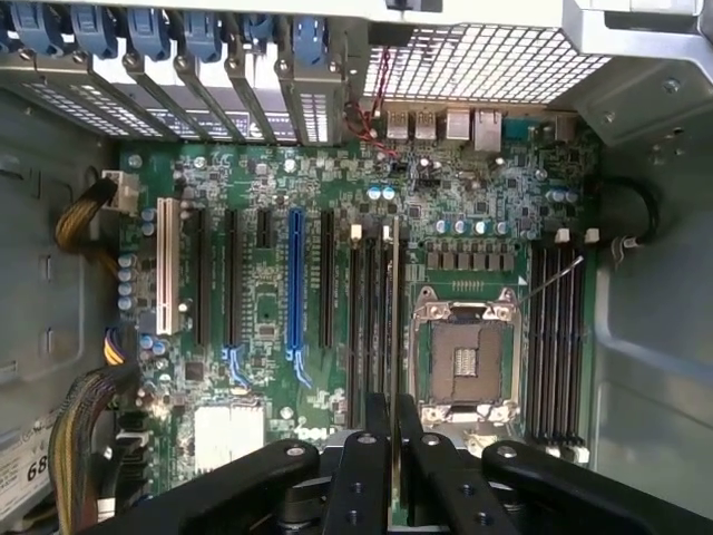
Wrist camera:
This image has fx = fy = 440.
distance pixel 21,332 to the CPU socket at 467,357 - 25 cm
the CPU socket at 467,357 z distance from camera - 30 cm
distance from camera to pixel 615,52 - 16 cm
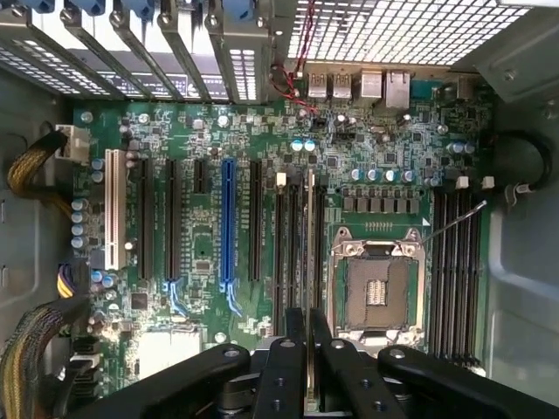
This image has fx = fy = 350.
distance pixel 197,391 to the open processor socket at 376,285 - 21 cm
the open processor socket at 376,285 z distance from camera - 27 cm
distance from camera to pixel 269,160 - 26 cm
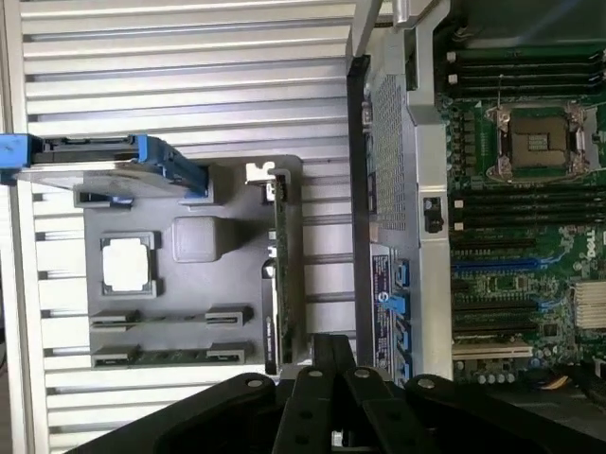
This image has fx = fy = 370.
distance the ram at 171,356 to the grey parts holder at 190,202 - 15 cm
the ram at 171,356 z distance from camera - 36 cm
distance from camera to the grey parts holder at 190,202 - 34 cm
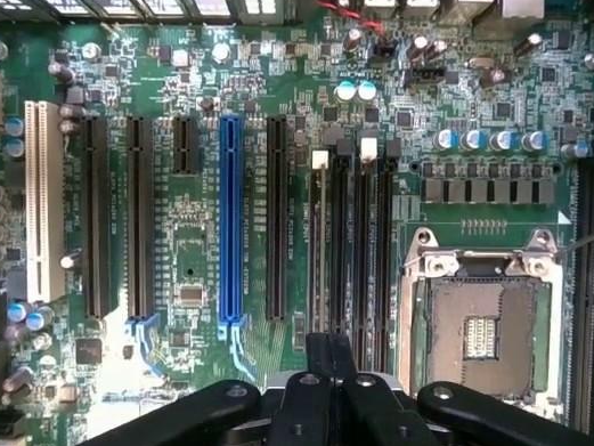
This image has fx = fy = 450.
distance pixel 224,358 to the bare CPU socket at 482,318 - 12 cm
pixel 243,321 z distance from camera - 21 cm
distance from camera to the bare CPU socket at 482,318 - 21 cm
